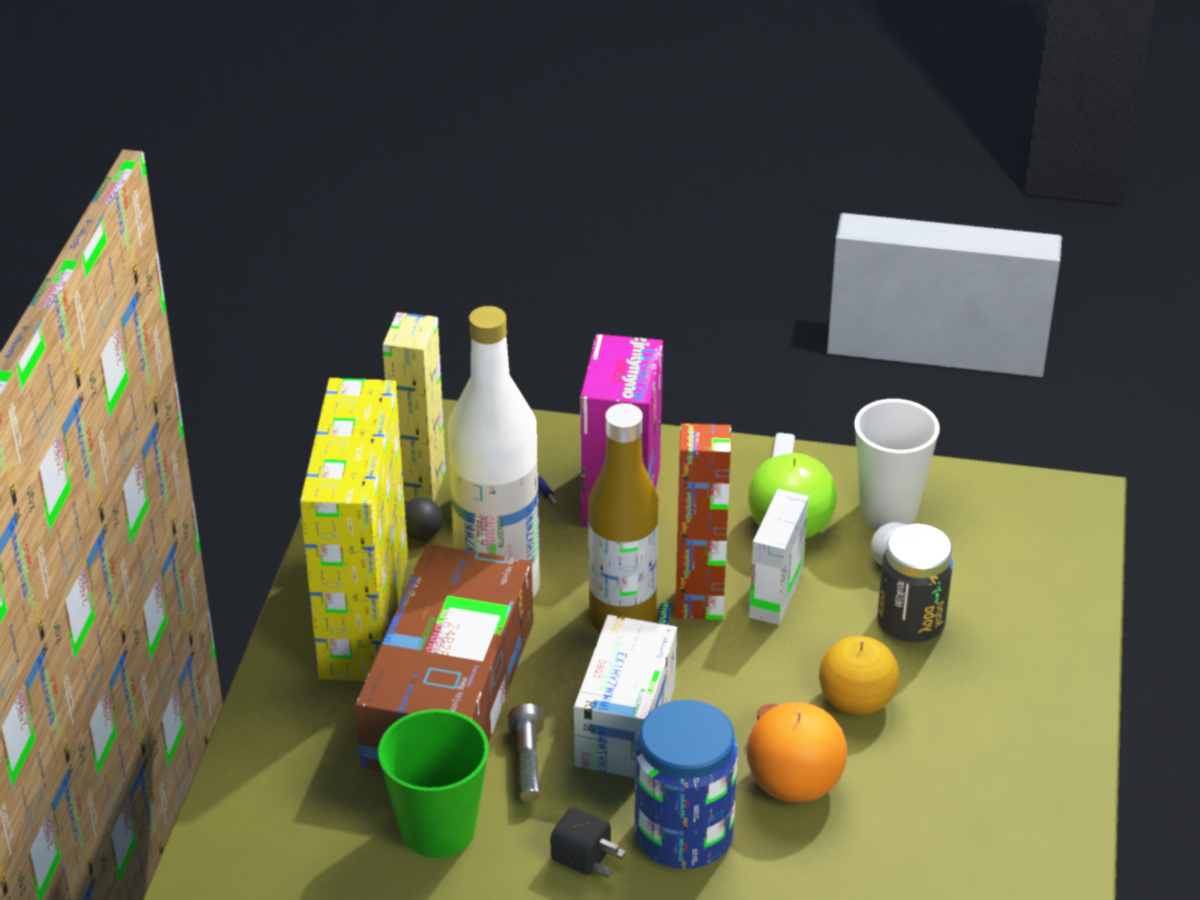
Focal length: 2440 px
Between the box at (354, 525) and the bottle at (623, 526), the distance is 0.2 m.
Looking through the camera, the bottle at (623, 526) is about 2.1 m away.
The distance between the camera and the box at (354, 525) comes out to 2.0 m.
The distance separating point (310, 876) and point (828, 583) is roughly 0.6 m.
